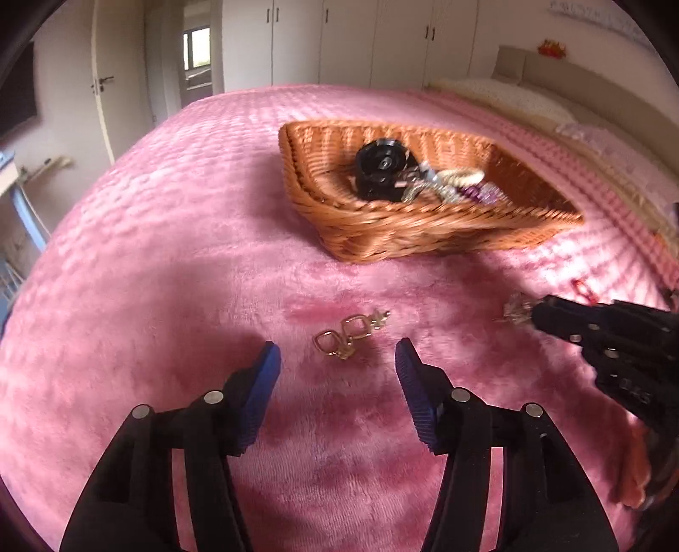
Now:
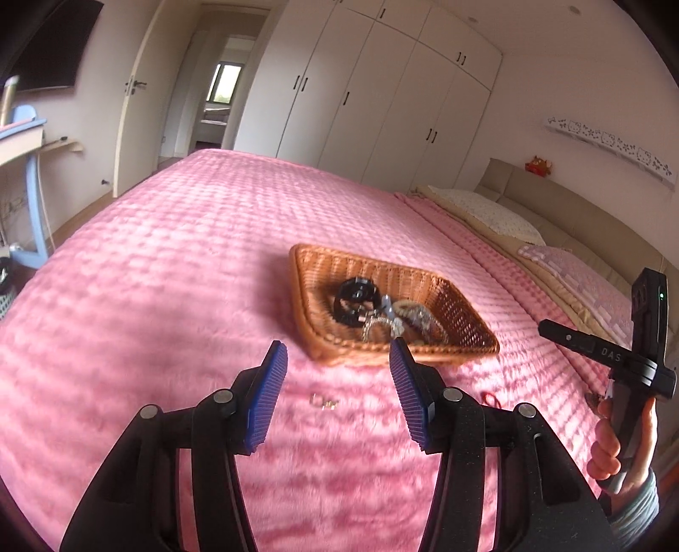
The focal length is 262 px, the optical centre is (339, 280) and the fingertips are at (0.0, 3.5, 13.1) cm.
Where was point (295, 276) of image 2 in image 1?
[288, 154]
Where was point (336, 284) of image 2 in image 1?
[355, 160]
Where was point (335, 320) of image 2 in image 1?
[362, 199]
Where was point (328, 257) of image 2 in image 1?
[335, 130]
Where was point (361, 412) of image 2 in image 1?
[426, 327]
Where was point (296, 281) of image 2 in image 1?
[289, 160]
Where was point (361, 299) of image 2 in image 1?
[392, 171]
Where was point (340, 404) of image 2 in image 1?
[390, 318]
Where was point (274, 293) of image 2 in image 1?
[273, 189]
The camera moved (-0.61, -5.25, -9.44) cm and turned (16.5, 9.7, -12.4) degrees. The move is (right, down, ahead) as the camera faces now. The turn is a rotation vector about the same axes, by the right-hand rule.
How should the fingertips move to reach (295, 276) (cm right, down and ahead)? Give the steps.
In image 1: (288, 154)
Lens distortion: too large to triangulate
Depth by eye ≈ 28.6 cm
Right of the camera = (x − centre x) × depth / focal length = (295 − 339) × 28.6 / 262 = -4.8 cm
Down from the camera = (y − centre y) × depth / focal length = (276 − 280) × 28.6 / 262 = -0.4 cm
From the fingertips = (right, down, depth) − fingertips = (-4.8, -0.4, 28.6) − (0.0, 3.5, 13.1) = (-4.8, -3.9, 15.5) cm
Would the fingertips close on that exact spot? no
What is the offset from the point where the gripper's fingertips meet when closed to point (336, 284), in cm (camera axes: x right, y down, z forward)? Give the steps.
In image 1: (355, 160)
Lens distortion: too large to triangulate
Depth by eye ≈ 39.0 cm
Right of the camera = (x − centre x) × depth / focal length = (336 − 339) × 39.0 / 262 = -0.4 cm
Down from the camera = (y − centre y) × depth / focal length = (284 − 280) × 39.0 / 262 = 0.6 cm
From the fingertips = (right, down, depth) − fingertips = (-0.4, 0.6, 39.0) − (0.0, 3.5, 13.1) = (-0.4, -2.9, 25.9) cm
Would the fingertips close on that exact spot? no
